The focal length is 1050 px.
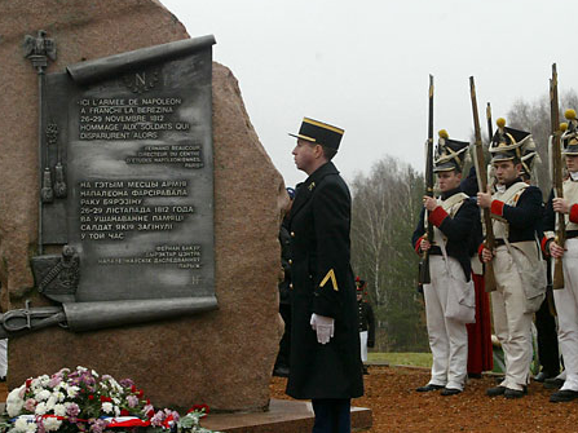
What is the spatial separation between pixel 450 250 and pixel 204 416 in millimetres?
3264

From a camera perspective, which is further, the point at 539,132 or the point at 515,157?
the point at 539,132

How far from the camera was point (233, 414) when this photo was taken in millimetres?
7322

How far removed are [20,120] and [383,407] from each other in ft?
12.8

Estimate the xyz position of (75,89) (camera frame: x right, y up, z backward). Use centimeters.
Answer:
(-148, 88, -725)

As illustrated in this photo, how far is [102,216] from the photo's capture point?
7231 millimetres

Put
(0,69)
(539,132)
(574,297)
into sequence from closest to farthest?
(0,69)
(574,297)
(539,132)

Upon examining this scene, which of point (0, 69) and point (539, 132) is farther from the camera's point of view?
point (539, 132)

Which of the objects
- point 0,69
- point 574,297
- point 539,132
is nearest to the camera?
point 0,69

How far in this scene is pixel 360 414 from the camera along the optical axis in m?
7.69

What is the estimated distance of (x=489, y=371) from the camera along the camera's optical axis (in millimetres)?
10870

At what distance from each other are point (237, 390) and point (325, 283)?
1.72 meters

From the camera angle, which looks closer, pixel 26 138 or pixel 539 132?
pixel 26 138

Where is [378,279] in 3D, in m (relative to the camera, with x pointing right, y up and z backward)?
(2.93, -2.08, -34.50)

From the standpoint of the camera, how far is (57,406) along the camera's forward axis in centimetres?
633

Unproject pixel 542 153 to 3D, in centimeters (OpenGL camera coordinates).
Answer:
(1053, 263, -4334)

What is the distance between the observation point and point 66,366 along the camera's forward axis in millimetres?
7127

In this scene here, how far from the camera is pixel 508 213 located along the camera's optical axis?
29.5ft

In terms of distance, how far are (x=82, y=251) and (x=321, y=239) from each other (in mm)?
1968

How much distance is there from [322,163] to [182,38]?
179 cm

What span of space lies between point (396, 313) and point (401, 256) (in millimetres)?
1878

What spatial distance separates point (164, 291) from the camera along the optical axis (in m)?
7.28

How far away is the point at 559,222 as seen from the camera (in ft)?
28.6
